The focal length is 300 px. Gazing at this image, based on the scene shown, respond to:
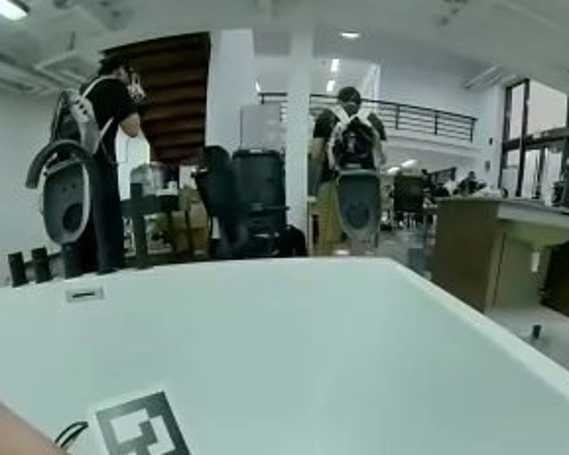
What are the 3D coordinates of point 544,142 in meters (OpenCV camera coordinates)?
(5.569, -2.429, 5.302)

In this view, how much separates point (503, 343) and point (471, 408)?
0.078 meters

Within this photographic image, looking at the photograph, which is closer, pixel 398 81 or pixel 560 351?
pixel 560 351

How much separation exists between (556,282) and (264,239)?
2.034 metres

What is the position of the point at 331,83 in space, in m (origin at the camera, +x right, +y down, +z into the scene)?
(1.047, -3.900, 8.233)

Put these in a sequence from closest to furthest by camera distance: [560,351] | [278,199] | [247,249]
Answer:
[560,351]
[247,249]
[278,199]

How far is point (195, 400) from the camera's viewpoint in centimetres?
64.1

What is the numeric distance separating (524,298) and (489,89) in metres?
8.380

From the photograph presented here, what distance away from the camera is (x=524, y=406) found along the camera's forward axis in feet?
0.490

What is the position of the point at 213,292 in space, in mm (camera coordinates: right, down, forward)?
(-156, 133, 669)

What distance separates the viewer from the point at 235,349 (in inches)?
25.47

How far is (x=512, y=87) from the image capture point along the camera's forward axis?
6.398 meters

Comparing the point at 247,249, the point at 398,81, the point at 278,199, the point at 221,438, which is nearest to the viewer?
the point at 221,438

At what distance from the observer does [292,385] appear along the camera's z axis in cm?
62.5

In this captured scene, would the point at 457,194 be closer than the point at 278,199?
Yes

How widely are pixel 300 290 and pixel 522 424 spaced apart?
528 mm

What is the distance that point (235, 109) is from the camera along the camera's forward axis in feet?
14.239

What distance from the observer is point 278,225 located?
3182 millimetres

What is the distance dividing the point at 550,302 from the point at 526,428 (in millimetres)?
1510

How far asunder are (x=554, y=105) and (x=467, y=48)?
14.120ft

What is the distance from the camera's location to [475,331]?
24.8cm

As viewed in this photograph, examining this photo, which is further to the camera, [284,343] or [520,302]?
[520,302]

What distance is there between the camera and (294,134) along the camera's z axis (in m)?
3.104
